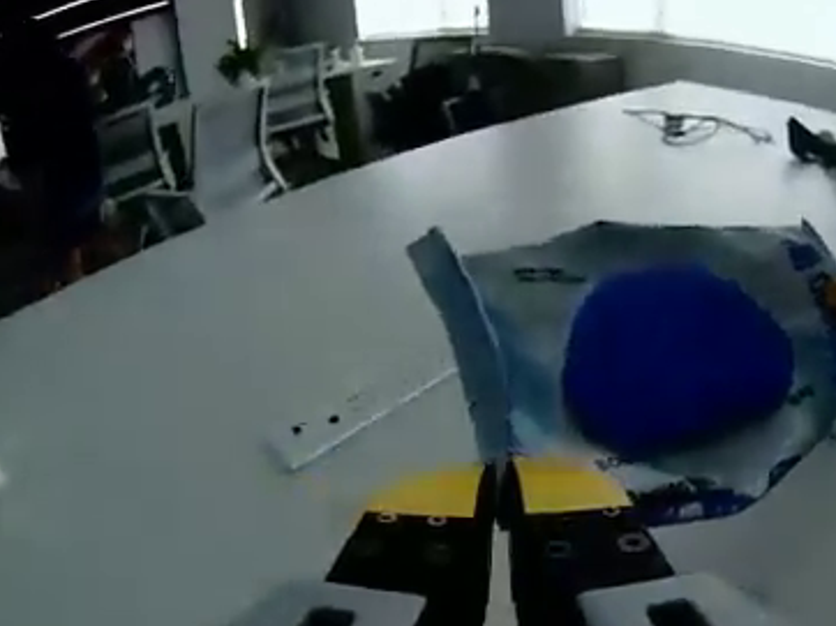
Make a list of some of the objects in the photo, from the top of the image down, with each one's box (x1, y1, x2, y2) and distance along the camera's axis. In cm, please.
1. green potted plant: [217, 42, 263, 85]; 281.9 cm
2. office chair: [266, 44, 333, 136]; 288.9 cm
3. office chair: [192, 85, 289, 217]; 183.8 cm
4. office chair: [97, 102, 171, 201]; 214.6 cm
5. black cable: [624, 109, 774, 146]; 109.5 cm
6. white power strip: [268, 363, 455, 471]; 35.6 cm

